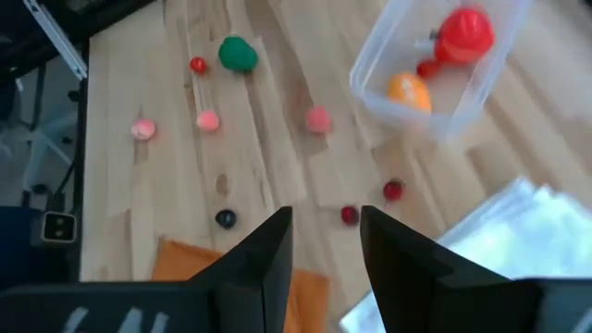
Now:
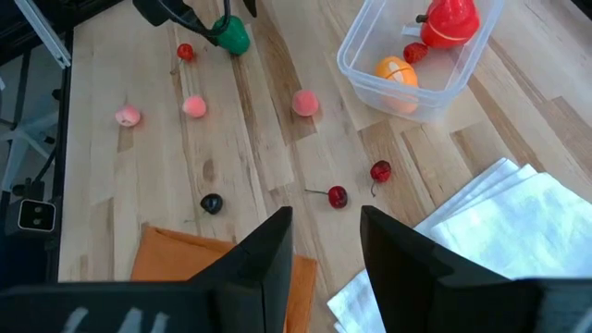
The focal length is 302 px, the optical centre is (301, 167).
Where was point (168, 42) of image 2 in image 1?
[181, 53]
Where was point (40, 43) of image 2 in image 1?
[57, 55]
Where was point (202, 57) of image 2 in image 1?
[214, 71]
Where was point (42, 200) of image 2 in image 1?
[63, 211]
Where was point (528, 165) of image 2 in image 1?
[544, 187]
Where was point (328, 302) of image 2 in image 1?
[342, 321]
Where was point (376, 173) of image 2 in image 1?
[388, 191]
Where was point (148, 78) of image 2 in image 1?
[162, 90]
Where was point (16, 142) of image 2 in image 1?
[35, 144]
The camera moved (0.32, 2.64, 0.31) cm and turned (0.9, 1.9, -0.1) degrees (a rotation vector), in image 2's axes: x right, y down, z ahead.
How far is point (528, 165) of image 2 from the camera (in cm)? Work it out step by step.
In image 1: (544, 187)
Lens distortion: small
With the camera's turn undone = (544, 187) rotated by (-0.9, -1.9, 0.1) degrees = (528, 192)
Disparity in y = 192 − 165 = 27 px
Pixels from centre = 192 − 167 = 25 px
Depth = (focal length × move down − pixels from centre × move ahead) ÷ disparity = (302 × 2.64 − 25 × 0.31) ÷ 27 = (797.28 − 7.75) ÷ 27 = 789.53 ÷ 27 = 29.2 cm
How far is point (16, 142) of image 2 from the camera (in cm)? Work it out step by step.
In image 1: (35, 144)
Lens distortion: small
With the camera's turn undone = (35, 144) rotated by (-0.9, -1.9, 0.1) degrees = (17, 148)
Disparity in y = 148 − 142 = 6 px, too small to triangulate
Depth by eye ≈ 163.8 cm
